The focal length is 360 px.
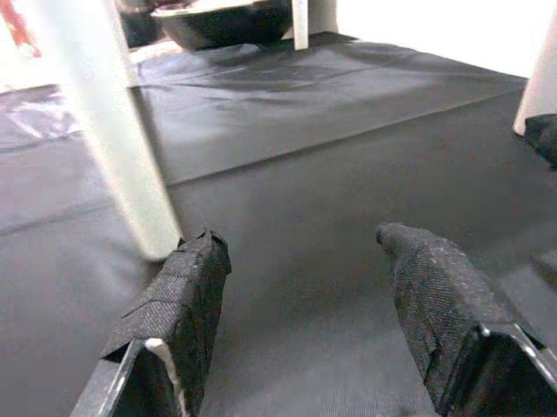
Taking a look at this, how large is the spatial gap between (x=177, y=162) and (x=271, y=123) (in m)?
0.129

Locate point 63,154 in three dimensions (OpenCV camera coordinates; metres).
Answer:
(-0.258, -0.064, 0.415)

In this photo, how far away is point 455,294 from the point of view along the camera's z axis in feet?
0.218

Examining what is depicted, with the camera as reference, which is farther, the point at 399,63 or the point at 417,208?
the point at 399,63

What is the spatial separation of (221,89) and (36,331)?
46.0 cm

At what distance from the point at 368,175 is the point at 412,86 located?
261 mm

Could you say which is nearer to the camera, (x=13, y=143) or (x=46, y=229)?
(x=46, y=229)

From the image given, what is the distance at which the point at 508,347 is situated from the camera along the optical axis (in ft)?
0.190

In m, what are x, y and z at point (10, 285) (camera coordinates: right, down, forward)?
(-0.185, 0.053, 0.240)

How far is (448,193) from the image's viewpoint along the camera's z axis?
281 mm

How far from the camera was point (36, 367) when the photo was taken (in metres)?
0.185

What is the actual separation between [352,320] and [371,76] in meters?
0.462

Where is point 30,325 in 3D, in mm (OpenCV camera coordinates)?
(-150, 70, 209)

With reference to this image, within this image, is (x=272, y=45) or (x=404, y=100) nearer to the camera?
(x=404, y=100)

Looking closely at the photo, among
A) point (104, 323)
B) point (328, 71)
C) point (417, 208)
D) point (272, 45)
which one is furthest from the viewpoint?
point (272, 45)

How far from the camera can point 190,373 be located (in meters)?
0.070

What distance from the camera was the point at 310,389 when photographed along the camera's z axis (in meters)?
0.161

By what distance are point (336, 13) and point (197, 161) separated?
77.4cm

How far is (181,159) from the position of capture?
38.3 cm

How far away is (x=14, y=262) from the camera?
10.30 inches

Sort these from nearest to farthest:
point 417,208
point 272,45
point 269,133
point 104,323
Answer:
point 104,323 < point 417,208 < point 269,133 < point 272,45

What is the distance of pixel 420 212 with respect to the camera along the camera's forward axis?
0.264 metres

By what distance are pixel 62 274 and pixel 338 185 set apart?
0.223m
